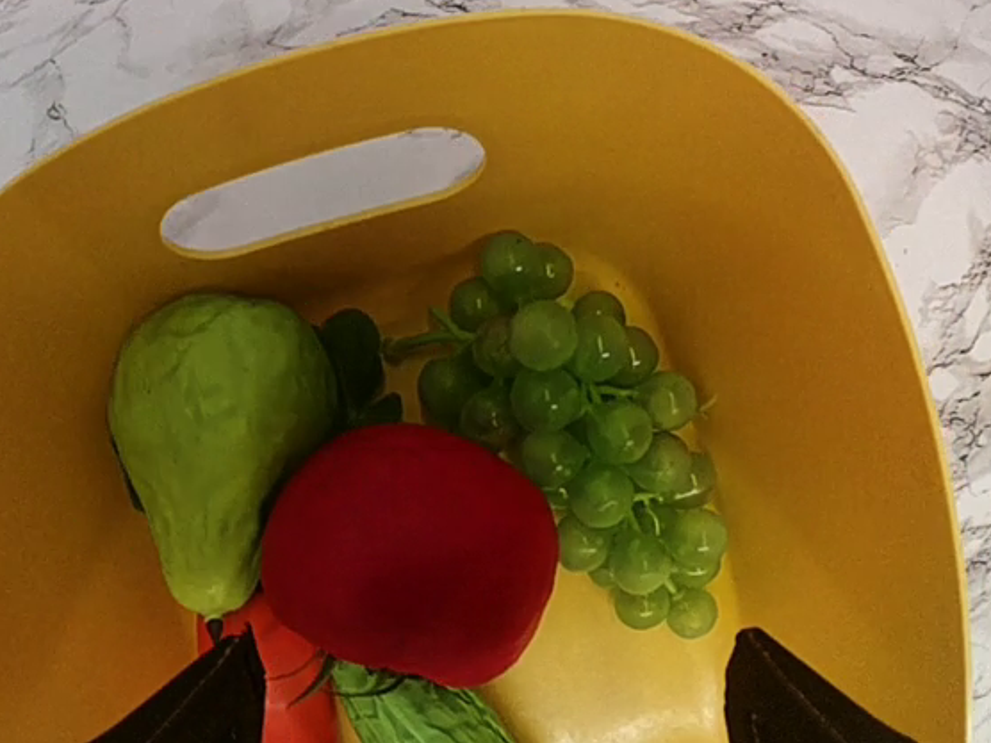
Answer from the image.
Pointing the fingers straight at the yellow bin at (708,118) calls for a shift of 45 mm to the right and 86 mm up.
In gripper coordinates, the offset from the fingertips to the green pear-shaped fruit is 69 mm to the left, 16 mm up and 56 mm forward.
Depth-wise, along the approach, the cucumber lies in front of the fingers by 31 mm.
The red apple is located 40 mm from the end effector's fingertips.
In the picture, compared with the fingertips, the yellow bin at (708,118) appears higher.
